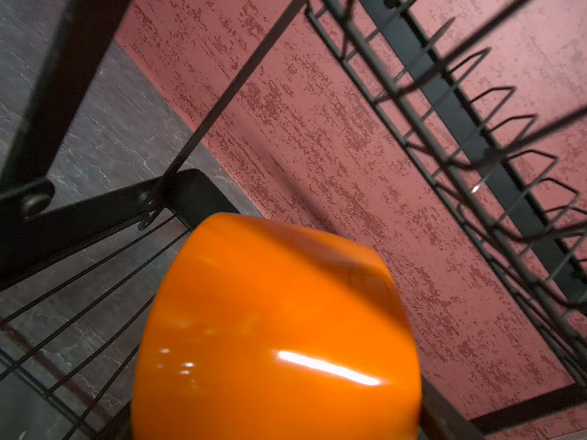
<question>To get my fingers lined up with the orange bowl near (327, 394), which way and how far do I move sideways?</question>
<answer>Estimate: 1.0 centimeters right.</answer>
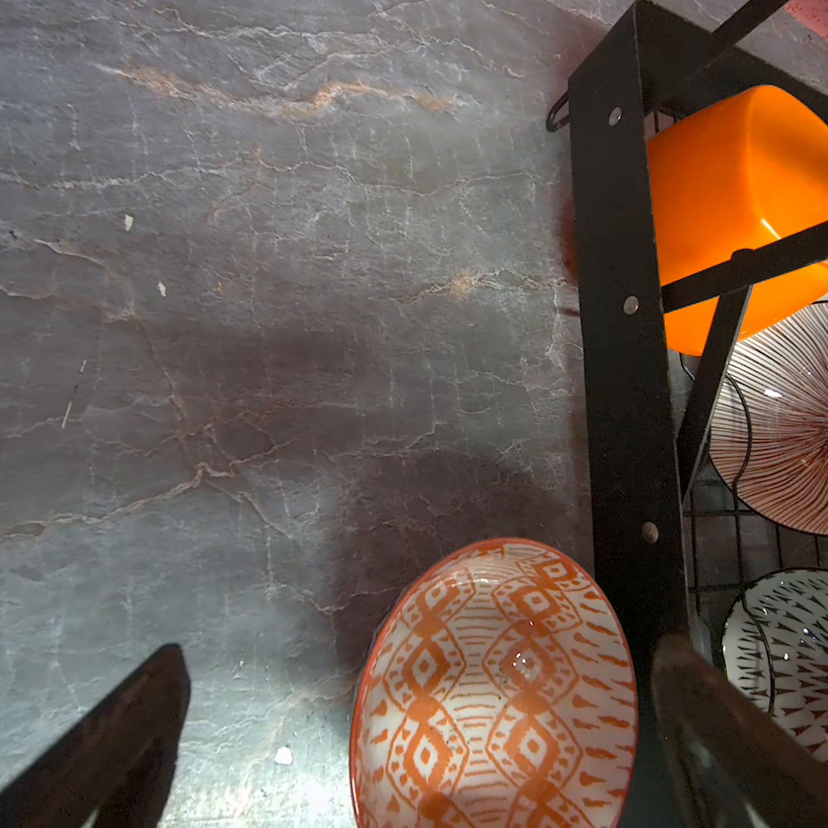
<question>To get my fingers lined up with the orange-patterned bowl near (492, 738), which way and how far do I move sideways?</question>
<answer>Estimate: 3.0 centimeters right.</answer>
